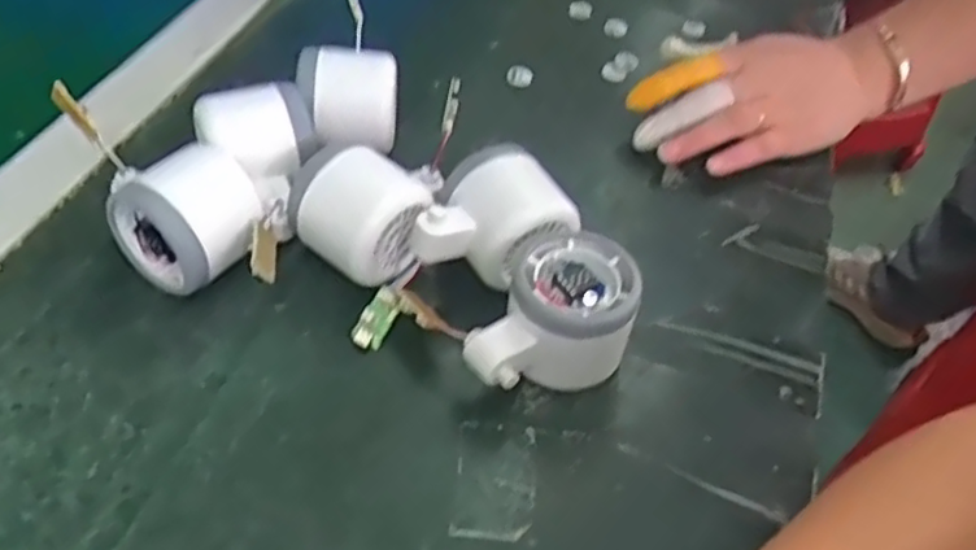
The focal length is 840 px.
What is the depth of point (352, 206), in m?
0.40
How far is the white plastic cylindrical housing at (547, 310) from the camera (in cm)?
39.2
